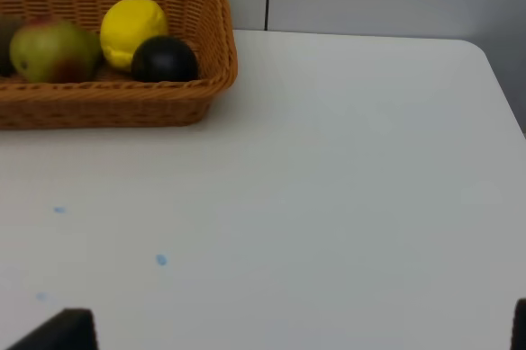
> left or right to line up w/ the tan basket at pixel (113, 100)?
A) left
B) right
A)
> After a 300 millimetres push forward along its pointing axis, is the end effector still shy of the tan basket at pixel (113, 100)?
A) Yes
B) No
A)
